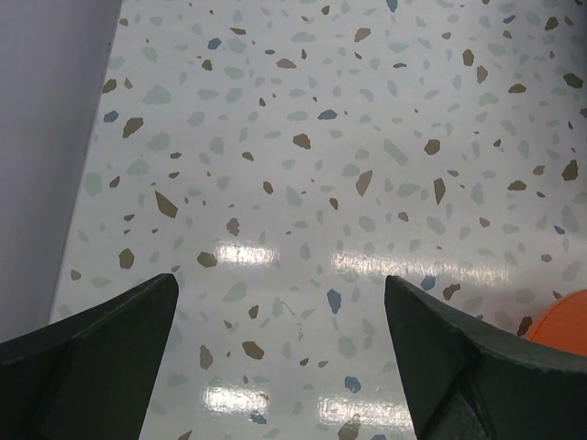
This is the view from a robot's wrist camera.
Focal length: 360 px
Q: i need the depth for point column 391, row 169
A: 13.9 in
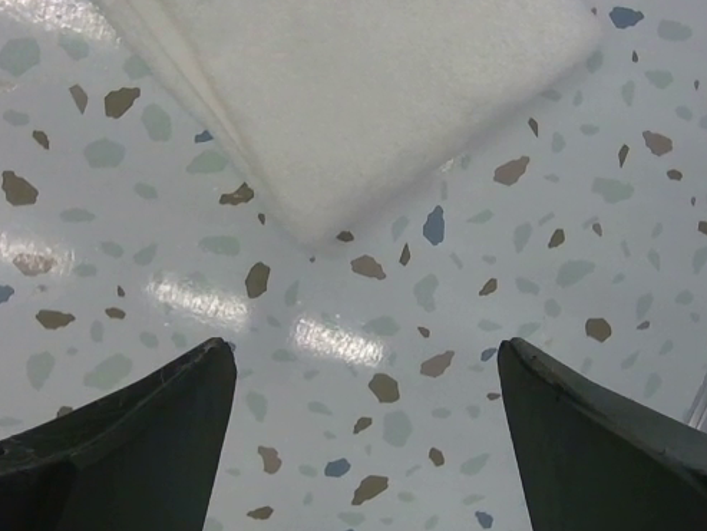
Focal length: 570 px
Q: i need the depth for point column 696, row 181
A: 13.0 in
